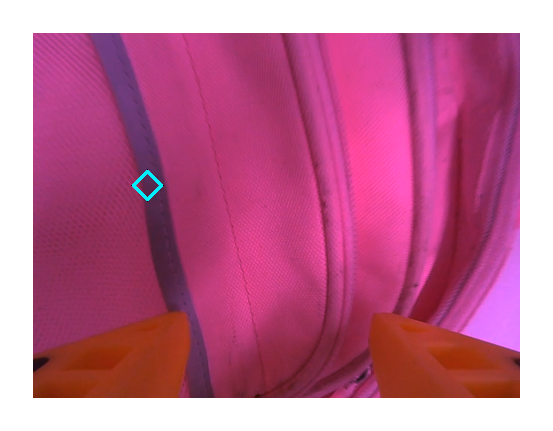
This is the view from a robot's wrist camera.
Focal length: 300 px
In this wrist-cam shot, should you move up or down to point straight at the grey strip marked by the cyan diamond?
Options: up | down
up
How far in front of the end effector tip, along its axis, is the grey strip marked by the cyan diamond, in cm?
1.3 cm.
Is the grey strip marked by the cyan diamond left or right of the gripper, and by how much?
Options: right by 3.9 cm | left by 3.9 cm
left by 3.9 cm
